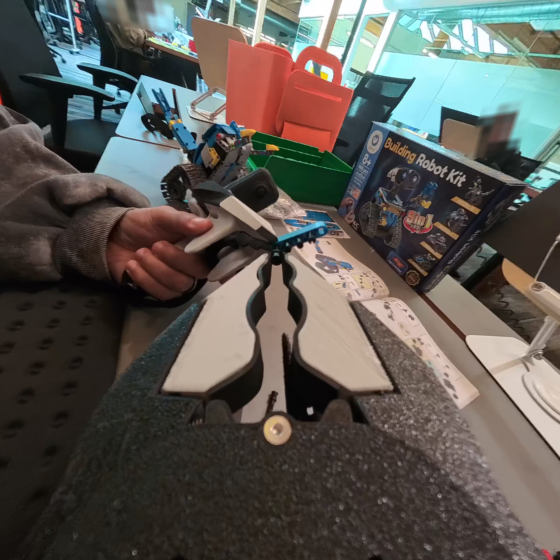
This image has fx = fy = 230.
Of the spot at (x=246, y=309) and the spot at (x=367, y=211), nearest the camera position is the spot at (x=246, y=309).
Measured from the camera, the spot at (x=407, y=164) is 46.0 cm away.
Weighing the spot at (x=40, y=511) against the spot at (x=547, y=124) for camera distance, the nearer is the spot at (x=40, y=511).
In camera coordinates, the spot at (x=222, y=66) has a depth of 99.7 cm.
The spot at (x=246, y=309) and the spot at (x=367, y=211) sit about 55.7 cm from each other.
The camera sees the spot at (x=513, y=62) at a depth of 318.4 cm.
